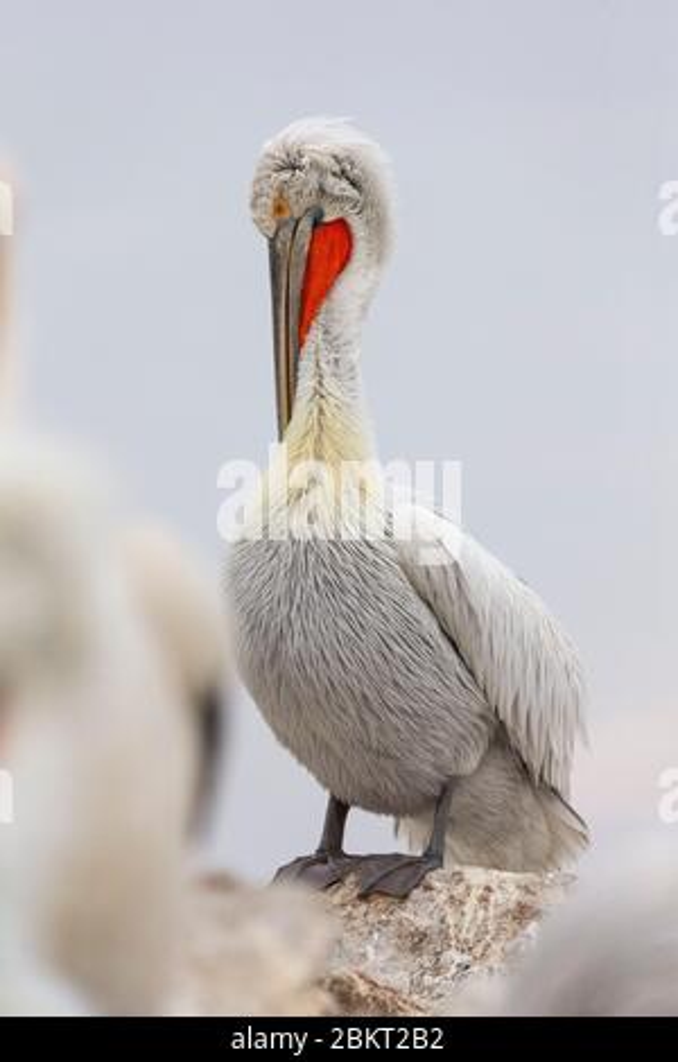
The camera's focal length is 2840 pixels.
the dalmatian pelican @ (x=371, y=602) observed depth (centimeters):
396
